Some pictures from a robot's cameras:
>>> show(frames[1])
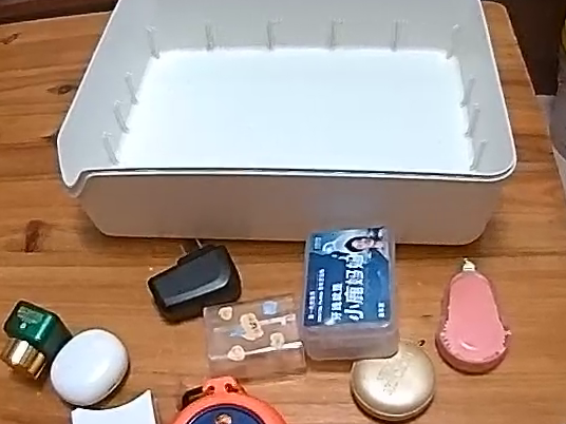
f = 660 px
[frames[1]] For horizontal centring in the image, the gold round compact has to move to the left.
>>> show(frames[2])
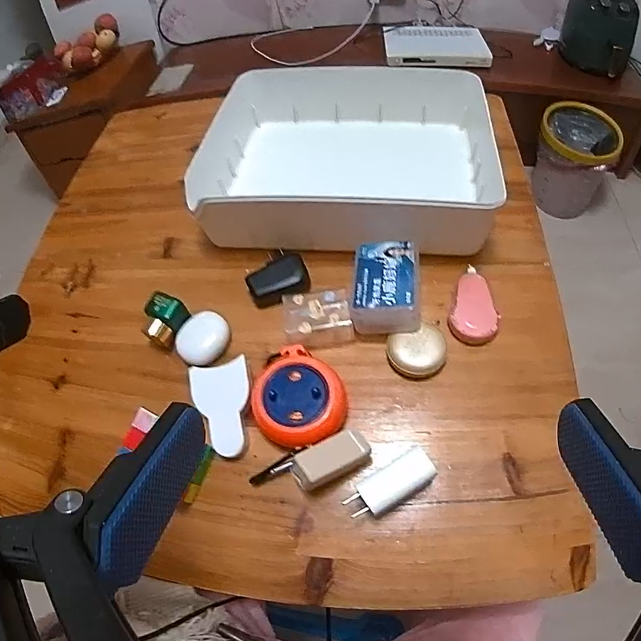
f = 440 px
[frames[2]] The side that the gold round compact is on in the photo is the right.
